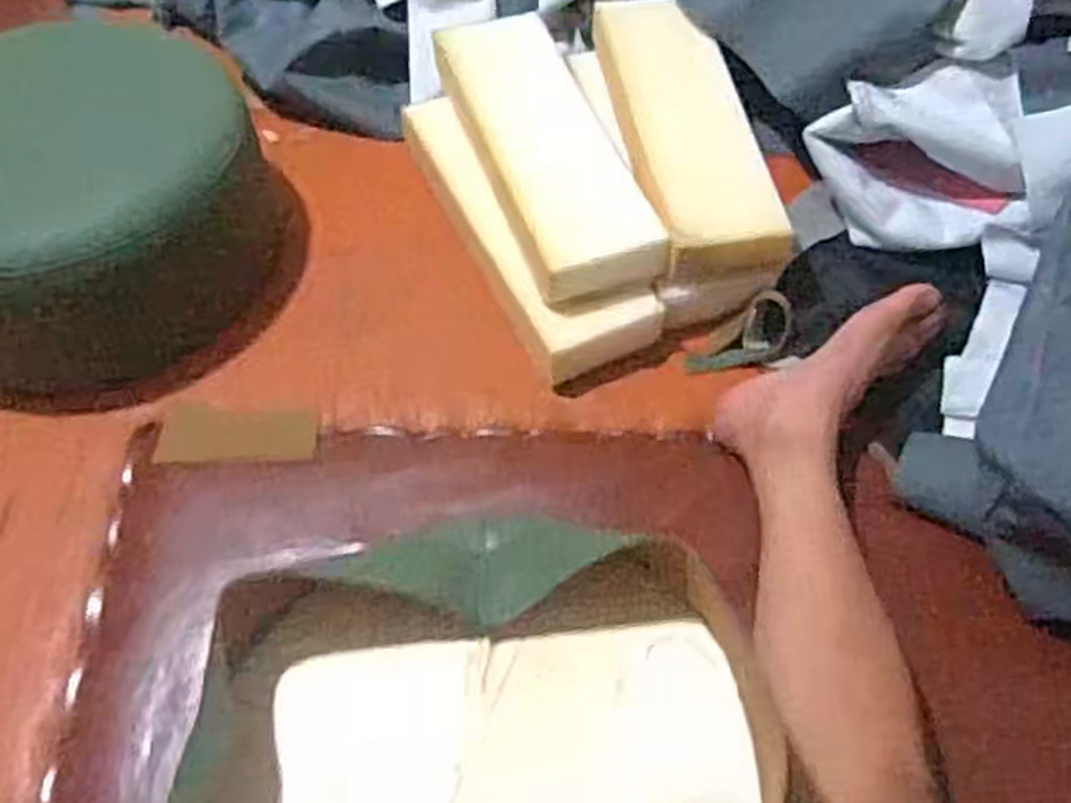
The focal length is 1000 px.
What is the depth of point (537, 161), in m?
1.011
